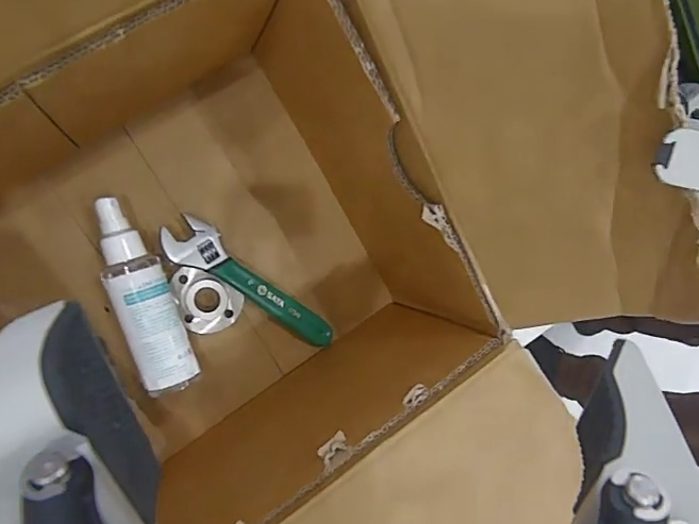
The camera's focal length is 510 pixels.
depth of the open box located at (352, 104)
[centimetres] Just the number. 28.8
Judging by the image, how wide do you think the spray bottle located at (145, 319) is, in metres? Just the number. 0.041
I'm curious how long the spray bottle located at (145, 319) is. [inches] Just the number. 5.4
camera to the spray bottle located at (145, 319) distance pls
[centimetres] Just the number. 33.9
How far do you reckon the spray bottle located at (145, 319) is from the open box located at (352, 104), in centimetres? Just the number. 19.2
